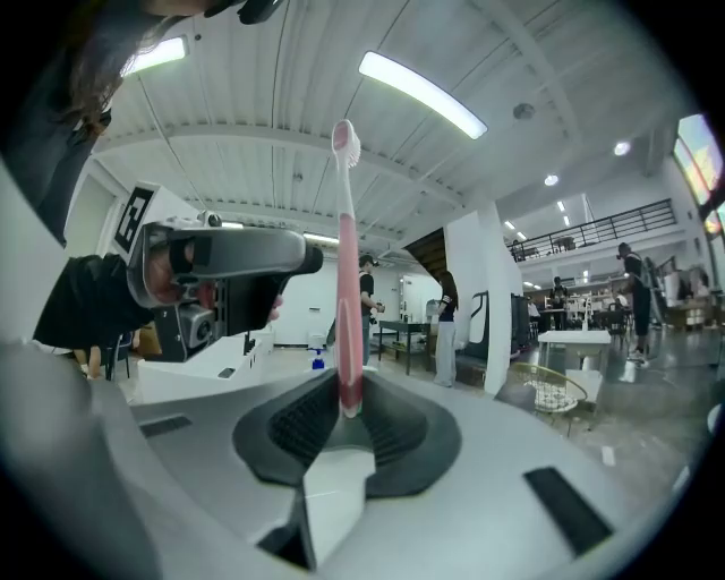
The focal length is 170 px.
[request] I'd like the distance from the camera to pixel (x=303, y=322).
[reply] 4334 millimetres.
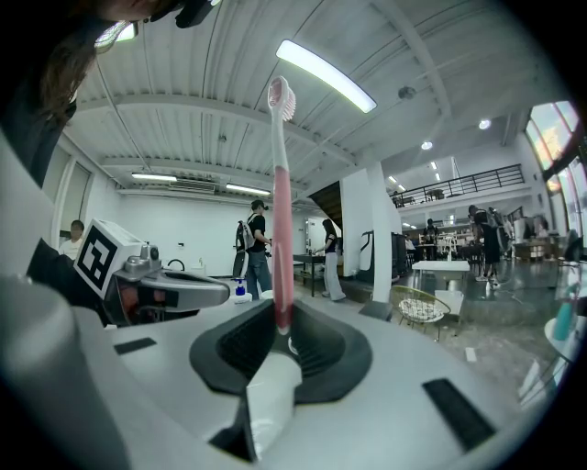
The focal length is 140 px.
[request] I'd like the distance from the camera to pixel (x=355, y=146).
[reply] 2140 millimetres.
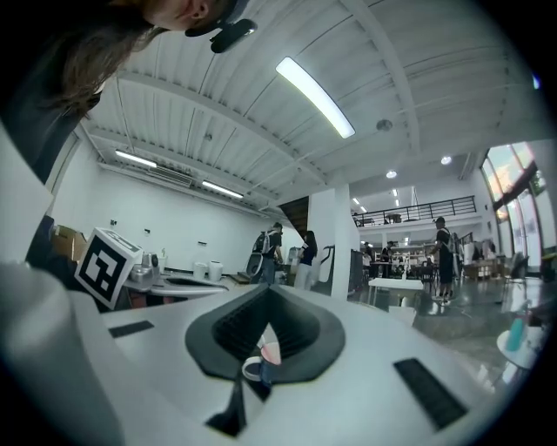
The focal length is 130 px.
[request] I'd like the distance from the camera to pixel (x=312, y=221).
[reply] 3060 millimetres.
